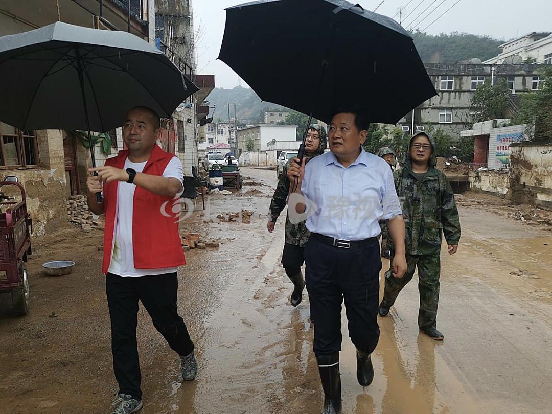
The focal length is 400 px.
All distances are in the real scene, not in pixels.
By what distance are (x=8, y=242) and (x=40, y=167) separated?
5.07 meters

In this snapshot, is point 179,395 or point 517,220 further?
point 517,220

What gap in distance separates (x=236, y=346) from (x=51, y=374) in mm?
1457

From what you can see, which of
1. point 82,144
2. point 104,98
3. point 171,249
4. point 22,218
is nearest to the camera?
point 171,249

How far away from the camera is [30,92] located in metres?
2.89

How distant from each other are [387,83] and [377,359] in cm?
224

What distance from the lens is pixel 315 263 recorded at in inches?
98.0

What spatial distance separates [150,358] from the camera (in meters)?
3.36

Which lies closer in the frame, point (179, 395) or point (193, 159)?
point (179, 395)

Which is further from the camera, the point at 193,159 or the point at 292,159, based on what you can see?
the point at 193,159

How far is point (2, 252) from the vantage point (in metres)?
3.83

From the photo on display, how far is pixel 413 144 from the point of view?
3.82m

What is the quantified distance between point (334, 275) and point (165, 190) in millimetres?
1140

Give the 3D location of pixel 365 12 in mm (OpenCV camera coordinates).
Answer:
(449, -980, 2012)

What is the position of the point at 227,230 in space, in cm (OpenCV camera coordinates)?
(-114, 55, 943)

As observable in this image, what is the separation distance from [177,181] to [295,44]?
44.7 inches

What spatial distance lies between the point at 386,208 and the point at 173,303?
1520mm

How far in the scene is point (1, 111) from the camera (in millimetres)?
2893

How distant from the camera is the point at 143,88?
2927mm

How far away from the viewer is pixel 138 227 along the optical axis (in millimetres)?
2489

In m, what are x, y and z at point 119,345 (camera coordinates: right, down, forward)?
(-0.98, 0.87, 2.55)

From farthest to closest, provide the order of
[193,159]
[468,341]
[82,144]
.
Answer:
[193,159], [82,144], [468,341]

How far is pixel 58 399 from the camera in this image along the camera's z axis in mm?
2779
